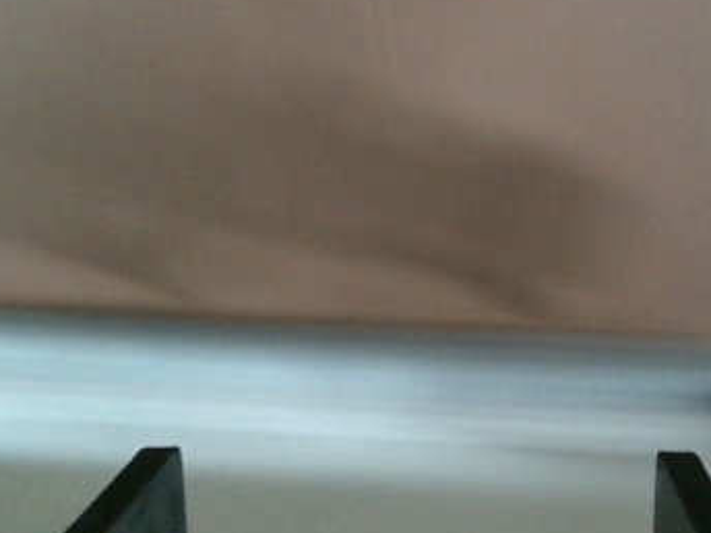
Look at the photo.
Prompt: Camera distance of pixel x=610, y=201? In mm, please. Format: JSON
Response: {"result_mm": 183}

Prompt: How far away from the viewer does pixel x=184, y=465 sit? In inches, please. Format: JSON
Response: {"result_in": 9.7}

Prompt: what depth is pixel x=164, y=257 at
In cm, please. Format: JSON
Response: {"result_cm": 22.1}

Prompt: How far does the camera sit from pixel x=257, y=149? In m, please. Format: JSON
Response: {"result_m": 0.194}

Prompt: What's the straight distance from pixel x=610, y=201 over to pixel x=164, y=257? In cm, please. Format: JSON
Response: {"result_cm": 11.7}

